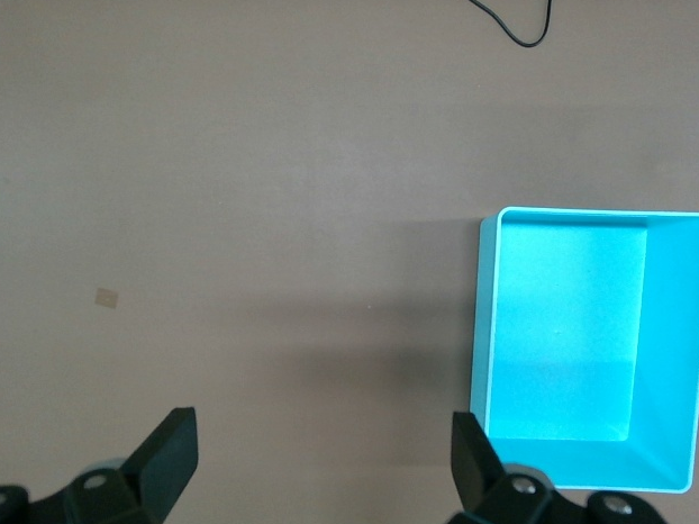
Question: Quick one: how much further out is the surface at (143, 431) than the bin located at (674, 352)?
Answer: Depth difference is 90 millimeters.

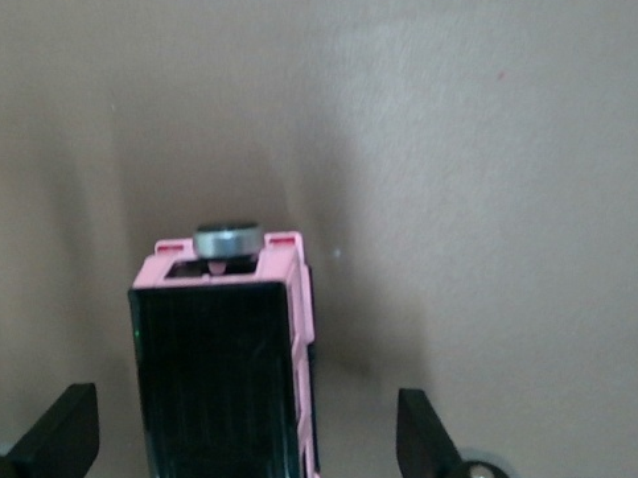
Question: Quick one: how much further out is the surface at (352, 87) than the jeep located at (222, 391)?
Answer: Depth difference is 43 millimeters.

